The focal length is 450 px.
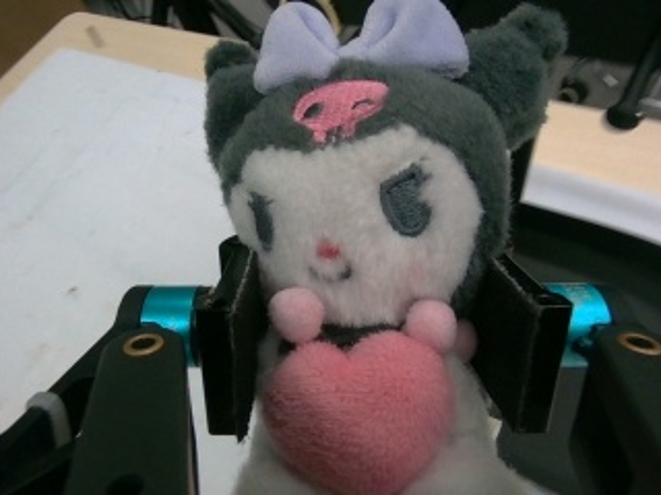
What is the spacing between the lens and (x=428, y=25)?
7.9cm

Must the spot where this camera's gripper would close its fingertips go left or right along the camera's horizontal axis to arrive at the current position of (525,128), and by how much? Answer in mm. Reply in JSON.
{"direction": "right", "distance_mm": 32}

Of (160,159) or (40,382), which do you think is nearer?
(40,382)

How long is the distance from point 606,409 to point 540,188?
11.85 inches

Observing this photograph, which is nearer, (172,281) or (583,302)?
(583,302)

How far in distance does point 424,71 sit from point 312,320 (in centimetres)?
4.6

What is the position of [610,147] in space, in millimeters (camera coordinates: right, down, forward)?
(216, -78, 354)

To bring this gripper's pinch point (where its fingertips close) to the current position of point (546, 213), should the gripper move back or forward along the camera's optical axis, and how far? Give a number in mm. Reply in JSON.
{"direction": "forward", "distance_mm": 178}

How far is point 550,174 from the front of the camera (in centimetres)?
33.7

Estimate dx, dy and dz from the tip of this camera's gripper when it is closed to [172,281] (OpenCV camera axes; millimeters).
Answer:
(-131, 21, 242)

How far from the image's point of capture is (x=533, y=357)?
0.07m

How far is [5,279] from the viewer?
39.6cm

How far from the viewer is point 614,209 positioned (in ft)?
1.03

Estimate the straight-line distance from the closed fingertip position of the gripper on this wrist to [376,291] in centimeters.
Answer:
3.8

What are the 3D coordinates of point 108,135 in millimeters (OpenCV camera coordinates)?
(-234, -119, 462)

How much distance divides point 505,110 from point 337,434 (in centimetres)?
6.2

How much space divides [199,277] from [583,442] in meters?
0.32

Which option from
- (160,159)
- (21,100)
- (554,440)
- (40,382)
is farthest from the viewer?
(21,100)

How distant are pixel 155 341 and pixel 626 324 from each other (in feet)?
0.24

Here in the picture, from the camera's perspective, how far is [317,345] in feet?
0.25

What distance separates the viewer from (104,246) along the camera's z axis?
0.39 metres

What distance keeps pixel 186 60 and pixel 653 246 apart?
0.48 m

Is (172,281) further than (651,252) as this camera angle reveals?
Yes

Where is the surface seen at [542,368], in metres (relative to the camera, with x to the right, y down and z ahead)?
(0.035, 0.020, 0.075)

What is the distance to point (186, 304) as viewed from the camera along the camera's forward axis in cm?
7.8

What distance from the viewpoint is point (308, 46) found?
0.257ft

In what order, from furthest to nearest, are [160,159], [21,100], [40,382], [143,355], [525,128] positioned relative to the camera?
[21,100]
[160,159]
[40,382]
[525,128]
[143,355]
